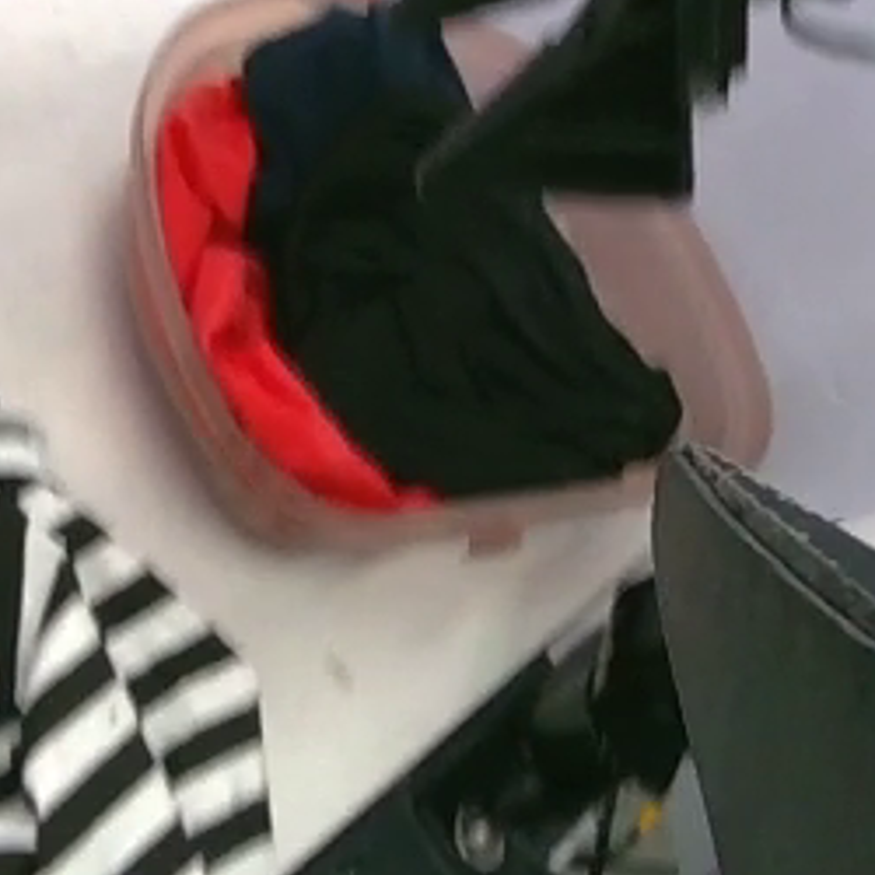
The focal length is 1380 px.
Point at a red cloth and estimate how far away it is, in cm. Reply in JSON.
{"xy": [204, 155], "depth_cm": 72.3}
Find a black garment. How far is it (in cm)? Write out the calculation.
Position in the image: (446, 330)
Edge pixels: (263, 50), (558, 485)
Apparent size = √((558 − 263)² + (485 − 50)²) = 526 px
Physical size ≈ 28.8 cm
Depth = focal length × physical size ÷ apparent size = 1380 × 28.8 ÷ 526 = 75.6 cm
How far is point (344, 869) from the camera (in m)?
0.646
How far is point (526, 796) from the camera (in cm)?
71.8
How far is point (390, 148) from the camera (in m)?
0.740
